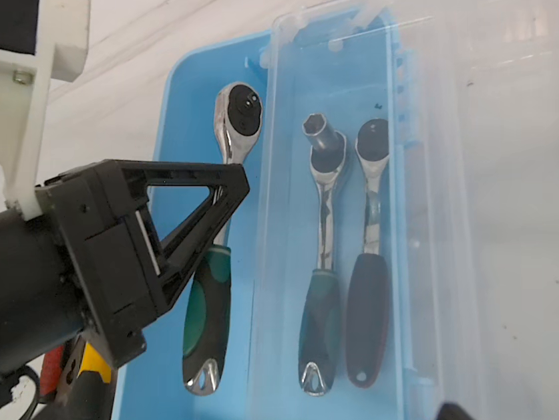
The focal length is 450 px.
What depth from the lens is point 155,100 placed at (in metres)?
0.405

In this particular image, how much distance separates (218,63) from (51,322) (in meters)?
0.197

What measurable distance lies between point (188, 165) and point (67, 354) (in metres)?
0.230

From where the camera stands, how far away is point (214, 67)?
30.7 cm

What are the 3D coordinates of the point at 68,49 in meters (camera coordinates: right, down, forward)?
(-0.088, -0.062, 0.176)

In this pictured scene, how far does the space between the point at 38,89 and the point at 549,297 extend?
0.259m

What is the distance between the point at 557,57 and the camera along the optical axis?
0.273m

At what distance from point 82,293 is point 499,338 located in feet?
0.678

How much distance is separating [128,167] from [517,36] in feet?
0.822

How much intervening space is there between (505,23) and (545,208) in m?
0.116

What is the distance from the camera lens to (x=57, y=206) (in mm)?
149

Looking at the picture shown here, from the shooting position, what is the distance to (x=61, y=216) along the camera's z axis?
0.150 metres

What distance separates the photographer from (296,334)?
28.7cm

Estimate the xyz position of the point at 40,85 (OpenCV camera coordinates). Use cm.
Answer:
(-9.5, -4.6, 16.9)

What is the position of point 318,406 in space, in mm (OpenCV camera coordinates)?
(21, 106, 272)

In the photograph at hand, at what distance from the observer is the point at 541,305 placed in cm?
24.3

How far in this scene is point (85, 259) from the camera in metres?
0.154

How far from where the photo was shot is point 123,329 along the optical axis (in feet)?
0.528
